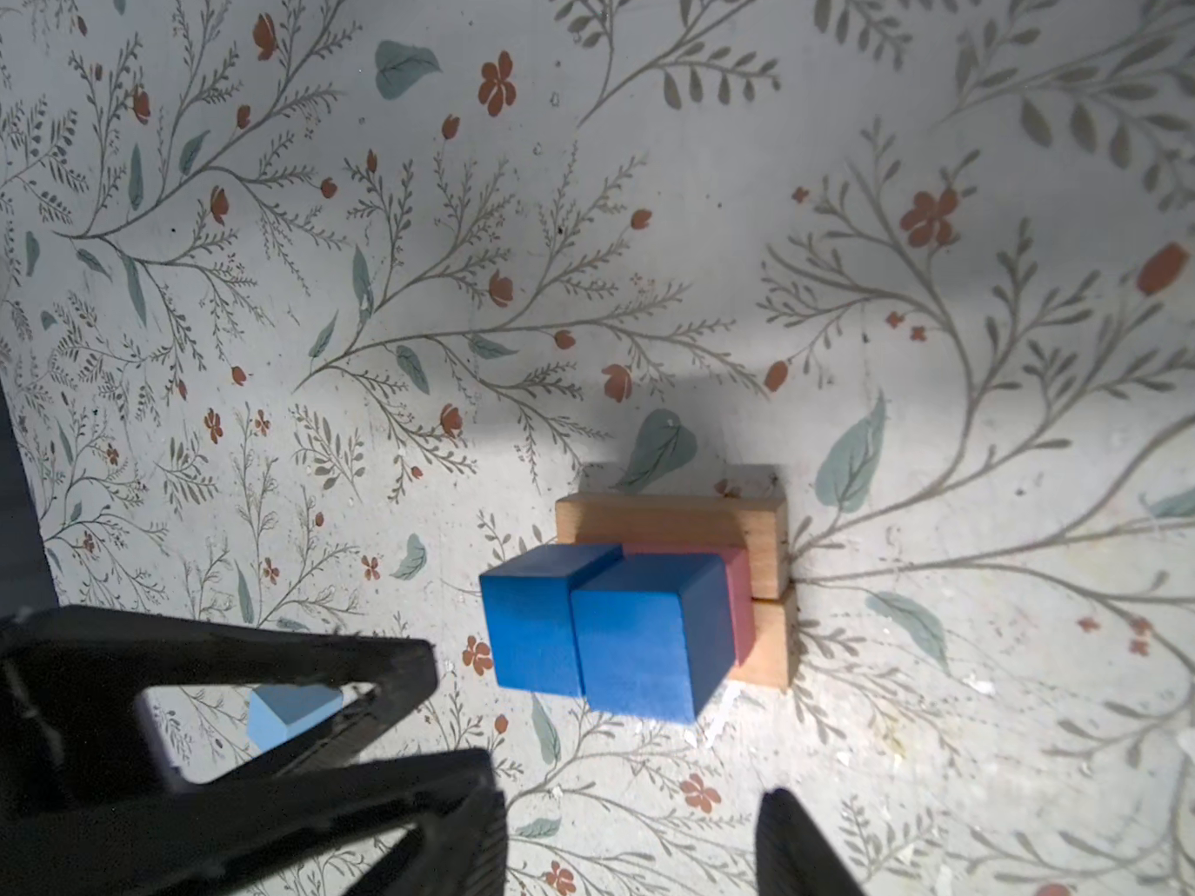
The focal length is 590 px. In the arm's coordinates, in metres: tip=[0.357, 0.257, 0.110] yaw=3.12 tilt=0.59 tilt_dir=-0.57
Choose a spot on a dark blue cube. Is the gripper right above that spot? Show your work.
Dark blue cube: at (654, 610)
Going straight down, the gripper lands at: (773, 626)
Offset right in the image ~ -0.015 m
Offset up in the image ~ 0.018 m
Image right, in the arm's axes = (cos(yaw), sin(yaw)) = (cos(3.12), sin(3.12)) = (-1.000, 0.022)
Image up, in the arm's axes = (-sin(yaw), cos(yaw)) = (-0.022, -1.000)
Move = offset right * image right + offset up * image up = -0.015 * (-1.000, 0.022) + 0.018 * (-0.022, -1.000) = (0.015, -0.018) m
New position = tip + move = (0.357, 0.257) + (0.015, -0.018) = (0.372, 0.239) m
Length of the move = sqrt(0.015**2 + (-0.018)**2) = 0.023 m
Lined up (within 0.02 m)? 0.023 >= 0.02, so no
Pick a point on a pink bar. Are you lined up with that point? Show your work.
Pink bar: at (735, 555)
Going straight down, the gripper lands at: (773, 626)
Offset right in the image ~ -0.009 m
Offset up in the image ~ 0.021 m
Image right, in the arm's axes = (cos(yaw), sin(yaw)) = (cos(3.12), sin(3.12)) = (-1.000, 0.022)
Image up, in the arm's axes = (-sin(yaw), cos(yaw)) = (-0.022, -1.000)
Move = offset right * image right + offset up * image up = -0.009 * (-1.000, 0.022) + 0.021 * (-0.022, -1.000) = (0.009, -0.021) m
New position = tip + move = (0.357, 0.257) + (0.009, -0.021) = (0.366, 0.236) m
Length of the move = sqrt(0.009**2 + (-0.021)**2) = 0.023 m
Lined up (within 0.02 m)? 0.023 >= 0.02, so no
